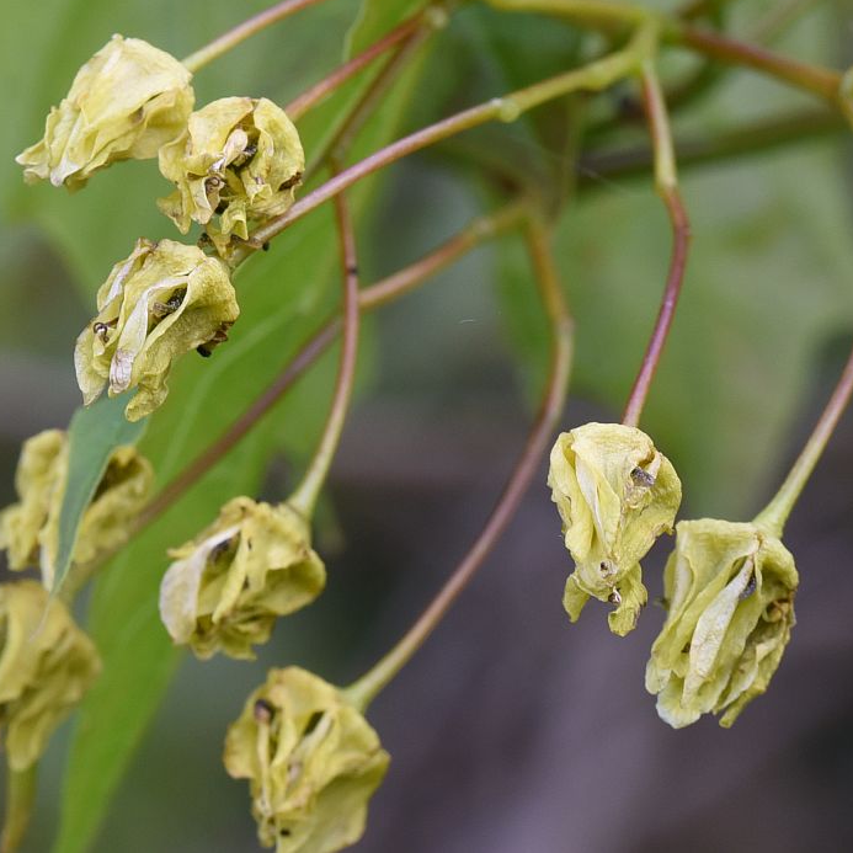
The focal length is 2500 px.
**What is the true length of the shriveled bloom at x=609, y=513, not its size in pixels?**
approximately 0.5 inches

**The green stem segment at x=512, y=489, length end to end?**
approximately 1.4 inches

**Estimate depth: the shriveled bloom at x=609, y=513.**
approximately 5.7 inches

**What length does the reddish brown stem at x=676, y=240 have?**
approximately 0.9 inches

